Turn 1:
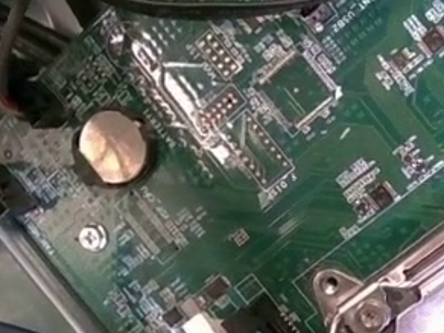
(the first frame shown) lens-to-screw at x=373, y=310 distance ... 15 cm
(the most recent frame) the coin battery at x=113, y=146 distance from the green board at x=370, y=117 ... 7 cm
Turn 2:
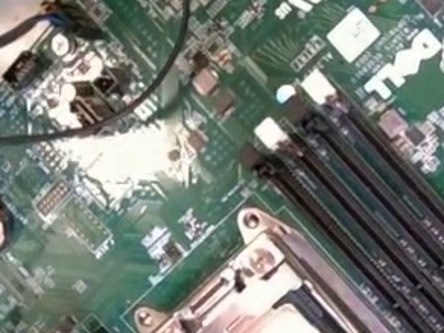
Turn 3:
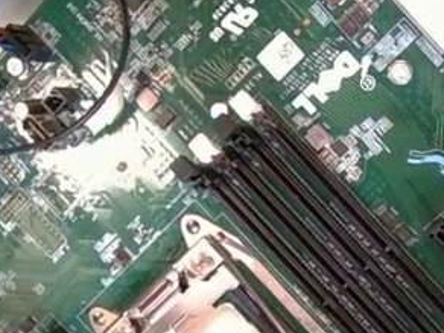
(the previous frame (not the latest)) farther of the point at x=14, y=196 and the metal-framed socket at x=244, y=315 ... The point at x=14, y=196
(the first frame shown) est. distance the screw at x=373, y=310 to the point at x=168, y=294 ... 6 cm
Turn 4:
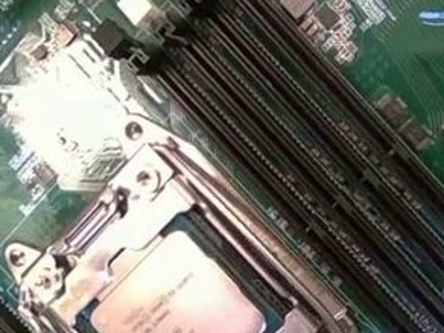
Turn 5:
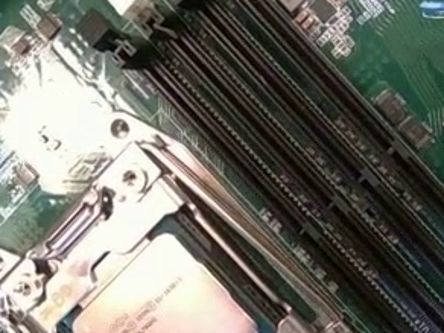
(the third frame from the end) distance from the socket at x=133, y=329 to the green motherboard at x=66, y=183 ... 6 cm
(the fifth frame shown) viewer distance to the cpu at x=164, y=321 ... 16 cm
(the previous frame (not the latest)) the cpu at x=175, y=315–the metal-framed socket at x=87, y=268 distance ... 3 cm
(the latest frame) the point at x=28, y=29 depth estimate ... 17 cm
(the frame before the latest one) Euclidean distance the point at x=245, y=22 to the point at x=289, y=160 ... 4 cm
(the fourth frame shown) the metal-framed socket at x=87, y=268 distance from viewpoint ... 18 cm
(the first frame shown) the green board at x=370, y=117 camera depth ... 15 cm
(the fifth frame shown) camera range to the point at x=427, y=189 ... 14 cm
